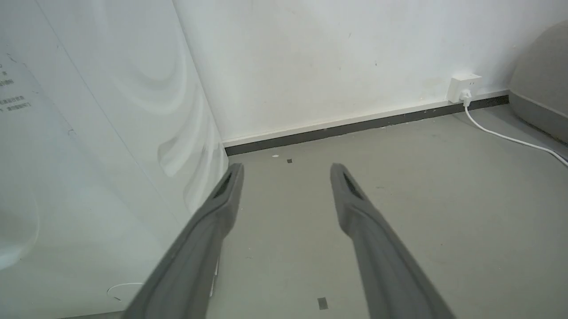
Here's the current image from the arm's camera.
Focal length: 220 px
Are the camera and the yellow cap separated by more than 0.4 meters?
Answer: I don't see any yellow cap in this image.
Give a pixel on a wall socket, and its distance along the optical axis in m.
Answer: (463, 87), 0.757 meters
